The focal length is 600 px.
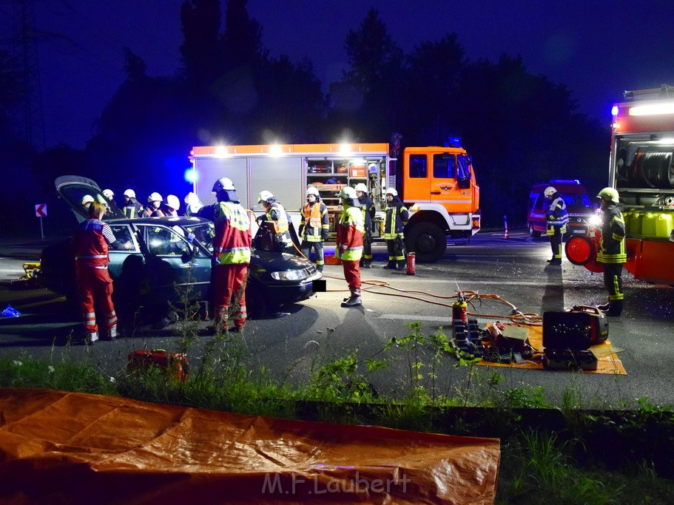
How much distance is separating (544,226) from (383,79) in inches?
960

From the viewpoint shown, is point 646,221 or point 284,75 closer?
point 646,221

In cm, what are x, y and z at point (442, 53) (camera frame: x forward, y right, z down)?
(3954, 694, -1315)

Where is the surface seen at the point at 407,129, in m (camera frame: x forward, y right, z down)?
(36.79, 4.32, -7.59)

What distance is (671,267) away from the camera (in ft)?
26.0

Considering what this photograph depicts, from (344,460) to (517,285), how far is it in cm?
756

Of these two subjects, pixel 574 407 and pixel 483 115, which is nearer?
pixel 574 407

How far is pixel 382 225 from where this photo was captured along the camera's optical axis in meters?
13.5

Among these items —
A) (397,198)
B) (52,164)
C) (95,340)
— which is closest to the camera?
(95,340)

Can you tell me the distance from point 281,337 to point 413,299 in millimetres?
2865

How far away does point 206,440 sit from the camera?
3.67 m

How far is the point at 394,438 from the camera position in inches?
144

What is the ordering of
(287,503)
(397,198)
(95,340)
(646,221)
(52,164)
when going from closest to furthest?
1. (287,503)
2. (95,340)
3. (646,221)
4. (397,198)
5. (52,164)

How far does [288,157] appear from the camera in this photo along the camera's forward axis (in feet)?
48.7

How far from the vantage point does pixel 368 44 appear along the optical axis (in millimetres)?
41066

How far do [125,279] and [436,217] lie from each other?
26.4 ft

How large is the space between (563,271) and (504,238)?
27.9ft

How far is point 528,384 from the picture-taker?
5.19m

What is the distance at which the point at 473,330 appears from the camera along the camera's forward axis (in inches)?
257

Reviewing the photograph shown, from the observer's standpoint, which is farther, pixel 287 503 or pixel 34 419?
pixel 34 419

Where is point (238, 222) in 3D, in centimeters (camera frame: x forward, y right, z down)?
(685, -113, -34)

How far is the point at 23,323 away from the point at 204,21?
121ft

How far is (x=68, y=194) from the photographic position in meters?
10.1
